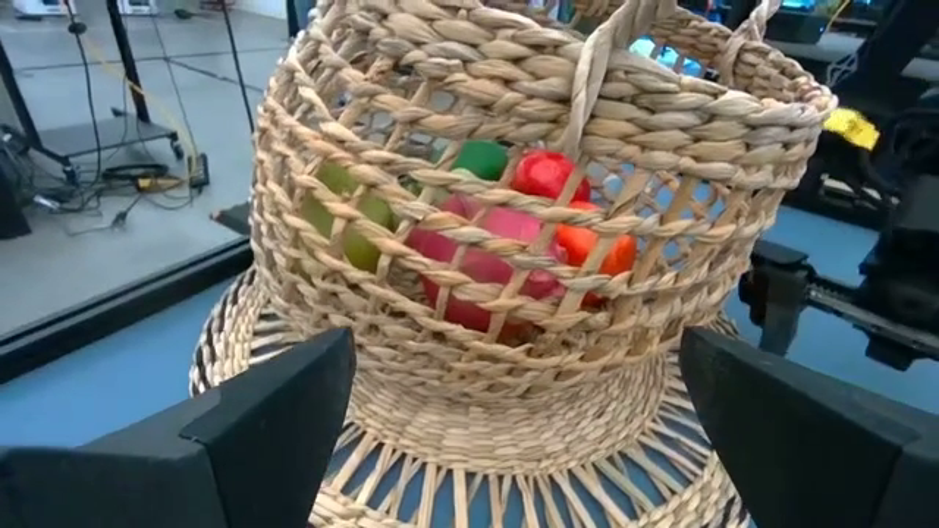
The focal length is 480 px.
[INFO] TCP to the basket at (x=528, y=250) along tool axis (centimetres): 7.6
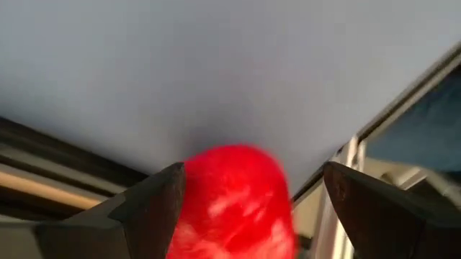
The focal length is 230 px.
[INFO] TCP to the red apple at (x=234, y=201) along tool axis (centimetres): 0.7
